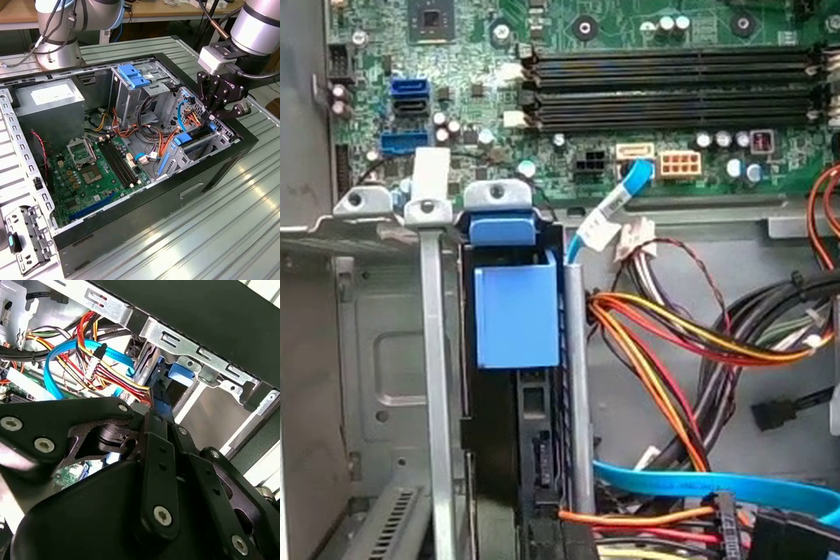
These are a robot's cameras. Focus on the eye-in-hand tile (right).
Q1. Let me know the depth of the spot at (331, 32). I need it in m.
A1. About 0.301 m.

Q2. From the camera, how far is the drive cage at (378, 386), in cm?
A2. That's 31.8 cm.

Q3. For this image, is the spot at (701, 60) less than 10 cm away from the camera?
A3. No.

